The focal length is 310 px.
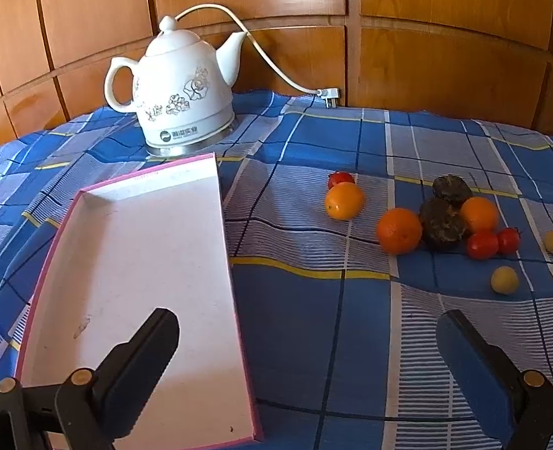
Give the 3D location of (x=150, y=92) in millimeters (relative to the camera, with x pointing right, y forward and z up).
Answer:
(-176, 372, 178)

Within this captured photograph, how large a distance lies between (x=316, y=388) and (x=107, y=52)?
29.84 inches

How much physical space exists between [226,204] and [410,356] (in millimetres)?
226

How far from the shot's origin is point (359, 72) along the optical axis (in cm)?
48.6

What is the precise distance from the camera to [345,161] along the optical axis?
36.6cm

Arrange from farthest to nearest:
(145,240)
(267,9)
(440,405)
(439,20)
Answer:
(267,9) → (439,20) → (145,240) → (440,405)

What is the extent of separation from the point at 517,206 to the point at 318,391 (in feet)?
1.010

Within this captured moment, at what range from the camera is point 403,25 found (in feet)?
1.346

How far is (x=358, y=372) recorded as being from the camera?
0.577 ft

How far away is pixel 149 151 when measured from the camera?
0.450 metres

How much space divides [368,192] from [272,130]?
195 millimetres

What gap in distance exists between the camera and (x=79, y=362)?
194 millimetres

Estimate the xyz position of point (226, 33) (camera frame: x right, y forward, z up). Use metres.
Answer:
(-0.101, 0.491, 0.352)

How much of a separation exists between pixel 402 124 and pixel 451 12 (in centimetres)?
22.5

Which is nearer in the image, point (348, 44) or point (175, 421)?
point (175, 421)

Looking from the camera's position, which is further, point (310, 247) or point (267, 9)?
point (267, 9)

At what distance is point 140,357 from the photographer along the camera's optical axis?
7.9cm

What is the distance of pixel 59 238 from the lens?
0.274m

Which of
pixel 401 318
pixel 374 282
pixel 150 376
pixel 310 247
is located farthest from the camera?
pixel 310 247

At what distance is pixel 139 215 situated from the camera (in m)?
0.325

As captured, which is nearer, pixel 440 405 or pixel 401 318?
pixel 440 405

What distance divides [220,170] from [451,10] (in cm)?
45.4

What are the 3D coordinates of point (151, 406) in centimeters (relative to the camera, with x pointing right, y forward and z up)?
(-8.6, 16.8, -11.9)
